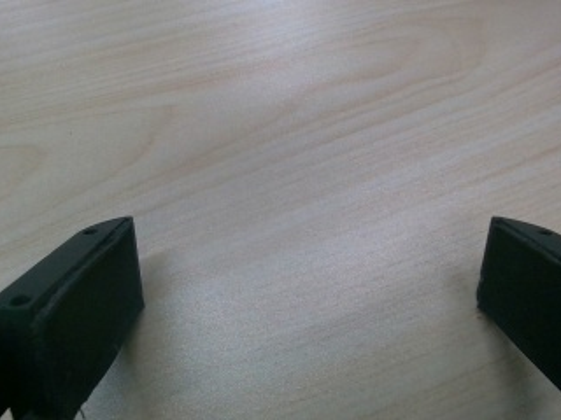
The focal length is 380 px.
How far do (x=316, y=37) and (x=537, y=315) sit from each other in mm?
128

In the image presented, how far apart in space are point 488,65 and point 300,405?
141 millimetres

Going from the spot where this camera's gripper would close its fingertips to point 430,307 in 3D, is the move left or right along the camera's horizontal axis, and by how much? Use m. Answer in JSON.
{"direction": "right", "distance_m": 0.036}

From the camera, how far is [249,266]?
0.366ft

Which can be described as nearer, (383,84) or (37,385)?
(37,385)

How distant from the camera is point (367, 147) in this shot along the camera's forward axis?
132 mm

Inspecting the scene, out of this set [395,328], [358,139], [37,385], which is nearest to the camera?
[37,385]

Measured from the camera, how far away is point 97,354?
0.232 ft

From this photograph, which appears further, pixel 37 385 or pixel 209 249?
pixel 209 249

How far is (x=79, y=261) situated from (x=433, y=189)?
0.104 metres

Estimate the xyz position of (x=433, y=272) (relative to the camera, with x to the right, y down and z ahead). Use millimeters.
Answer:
(45, 18, 112)

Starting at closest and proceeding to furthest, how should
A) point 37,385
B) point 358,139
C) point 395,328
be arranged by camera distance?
point 37,385
point 395,328
point 358,139

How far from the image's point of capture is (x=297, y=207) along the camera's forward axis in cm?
12.2

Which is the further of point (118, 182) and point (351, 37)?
point (351, 37)

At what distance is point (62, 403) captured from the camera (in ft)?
0.200

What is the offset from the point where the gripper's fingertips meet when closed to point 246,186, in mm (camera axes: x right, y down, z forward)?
(-18, -15, 12)

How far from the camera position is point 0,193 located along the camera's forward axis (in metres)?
0.122

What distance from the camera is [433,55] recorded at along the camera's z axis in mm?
152

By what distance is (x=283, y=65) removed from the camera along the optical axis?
149 millimetres

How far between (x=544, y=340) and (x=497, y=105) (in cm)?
9.5

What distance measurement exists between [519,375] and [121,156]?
136 millimetres

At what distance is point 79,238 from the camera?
0.078 metres

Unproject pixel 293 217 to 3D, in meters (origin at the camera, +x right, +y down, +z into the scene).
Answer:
(0.004, 0.002, 0.120)

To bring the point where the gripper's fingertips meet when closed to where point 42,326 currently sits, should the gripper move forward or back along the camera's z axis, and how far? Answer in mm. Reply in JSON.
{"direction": "back", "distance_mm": 57}

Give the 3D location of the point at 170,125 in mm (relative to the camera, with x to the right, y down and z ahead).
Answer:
(-39, -31, 136)

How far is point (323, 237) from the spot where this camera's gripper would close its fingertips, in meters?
0.008
